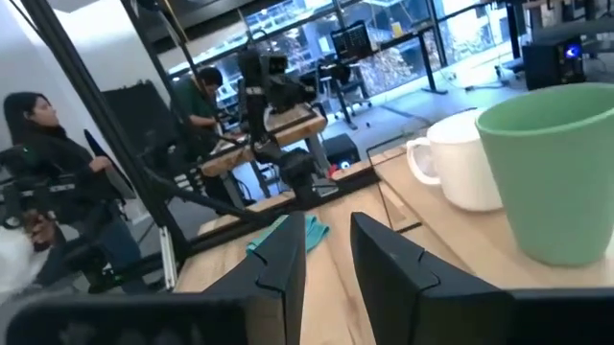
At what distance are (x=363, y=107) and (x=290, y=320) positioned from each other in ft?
16.313

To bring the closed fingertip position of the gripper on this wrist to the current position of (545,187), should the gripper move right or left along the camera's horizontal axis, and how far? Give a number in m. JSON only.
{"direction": "right", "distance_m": 0.156}

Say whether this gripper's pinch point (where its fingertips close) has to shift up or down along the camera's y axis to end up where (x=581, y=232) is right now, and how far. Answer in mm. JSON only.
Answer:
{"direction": "down", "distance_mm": 25}

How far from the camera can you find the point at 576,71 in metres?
3.004

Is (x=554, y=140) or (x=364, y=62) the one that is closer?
(x=554, y=140)

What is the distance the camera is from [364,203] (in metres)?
0.747

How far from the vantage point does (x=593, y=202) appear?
8.26 inches

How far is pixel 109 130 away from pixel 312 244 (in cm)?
53.1

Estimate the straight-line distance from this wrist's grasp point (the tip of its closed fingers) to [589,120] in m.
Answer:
0.188

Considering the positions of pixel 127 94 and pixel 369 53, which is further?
pixel 369 53

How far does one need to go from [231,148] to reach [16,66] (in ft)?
9.524

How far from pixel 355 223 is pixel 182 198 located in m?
0.780

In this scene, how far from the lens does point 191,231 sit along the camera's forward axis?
860 millimetres

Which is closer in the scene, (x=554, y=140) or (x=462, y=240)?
(x=554, y=140)

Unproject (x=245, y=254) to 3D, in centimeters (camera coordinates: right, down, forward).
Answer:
(-14.6, 19.5, 74.3)

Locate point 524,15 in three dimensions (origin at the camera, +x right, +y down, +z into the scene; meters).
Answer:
(2.589, -1.861, 3.665)

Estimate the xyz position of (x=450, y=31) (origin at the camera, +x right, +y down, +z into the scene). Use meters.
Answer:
(2.076, -2.036, 4.460)

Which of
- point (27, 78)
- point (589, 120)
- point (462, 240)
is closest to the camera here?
point (589, 120)

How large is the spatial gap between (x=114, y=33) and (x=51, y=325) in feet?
13.761

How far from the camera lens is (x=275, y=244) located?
0.077m

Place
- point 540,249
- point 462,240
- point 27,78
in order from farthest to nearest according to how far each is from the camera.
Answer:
point 27,78, point 462,240, point 540,249

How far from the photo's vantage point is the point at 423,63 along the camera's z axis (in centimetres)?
463.6

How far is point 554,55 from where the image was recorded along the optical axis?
3028 millimetres

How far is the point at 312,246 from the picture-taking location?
25.93 inches

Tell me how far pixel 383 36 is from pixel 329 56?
0.817 m

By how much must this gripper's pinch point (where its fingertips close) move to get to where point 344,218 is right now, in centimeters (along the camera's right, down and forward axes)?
(7.8, 8.7, 61.1)

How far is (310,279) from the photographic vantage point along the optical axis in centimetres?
57.3
